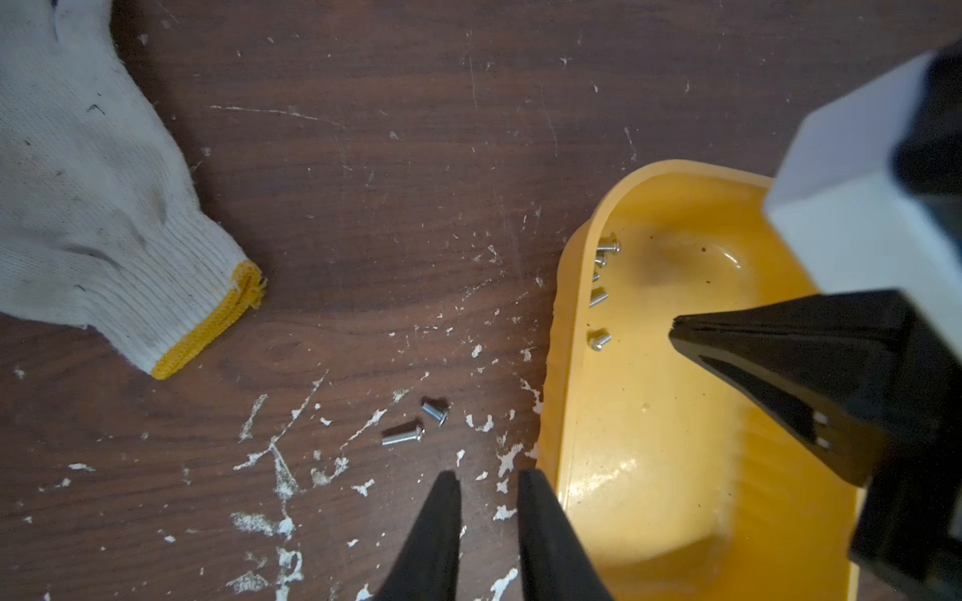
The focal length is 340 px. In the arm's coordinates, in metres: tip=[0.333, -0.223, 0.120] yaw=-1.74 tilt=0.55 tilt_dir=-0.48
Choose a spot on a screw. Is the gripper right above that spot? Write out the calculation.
Screw: at (412, 434)
Where the gripper would land: (451, 396)
Offset right in the picture ≈ -0.023 m
Offset up in the picture ≈ -0.019 m
Picture right, in the arm's axes = (cos(yaw), sin(yaw)) = (cos(-1.74), sin(-1.74)) = (-0.168, -0.986)
Picture up, in the arm's axes = (-sin(yaw), cos(yaw)) = (0.986, -0.168)
Move = offset right * picture right + offset up * picture up = -0.023 * (-0.168, -0.986) + (-0.019) * (0.986, -0.168) = (-0.015, 0.026) m
Target = tip + move = (0.333, -0.223) + (-0.015, 0.026) = (0.318, -0.197) m
Length of the move = sqrt((-0.015)^2 + 0.026^2) = 0.030 m
Lined up (within 0.02 m)? 0.030 >= 0.02, so no
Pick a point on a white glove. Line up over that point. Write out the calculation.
White glove: at (115, 255)
Where the gripper would land: (451, 396)
Offset right in the picture ≈ -0.168 m
Offset up in the picture ≈ 0.073 m
Picture right, in the arm's axes = (cos(yaw), sin(yaw)) = (cos(-1.74), sin(-1.74)) = (-0.168, -0.986)
Picture up, in the arm's axes = (-sin(yaw), cos(yaw)) = (0.986, -0.168)
Move = offset right * picture right + offset up * picture up = -0.168 * (-0.168, -0.986) + 0.073 * (0.986, -0.168) = (0.100, 0.153) m
Target = tip + move = (0.333, -0.223) + (0.100, 0.153) = (0.433, -0.070) m
Length of the move = sqrt(0.100^2 + 0.153^2) = 0.183 m
Lined up already (within 0.02 m)? 0.183 >= 0.02, so no
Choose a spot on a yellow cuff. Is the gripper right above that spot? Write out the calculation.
Yellow cuff: at (245, 293)
Where the gripper would land: (451, 396)
Offset right in the picture ≈ -0.109 m
Offset up in the picture ≈ 0.056 m
Picture right, in the arm's axes = (cos(yaw), sin(yaw)) = (cos(-1.74), sin(-1.74)) = (-0.168, -0.986)
Picture up, in the arm's axes = (-sin(yaw), cos(yaw)) = (0.986, -0.168)
Move = offset right * picture right + offset up * picture up = -0.109 * (-0.168, -0.986) + 0.056 * (0.986, -0.168) = (0.074, 0.098) m
Target = tip + move = (0.333, -0.223) + (0.074, 0.098) = (0.407, -0.125) m
Length of the move = sqrt(0.074^2 + 0.098^2) = 0.123 m
Lined up (within 0.02 m)? 0.123 >= 0.02, so no
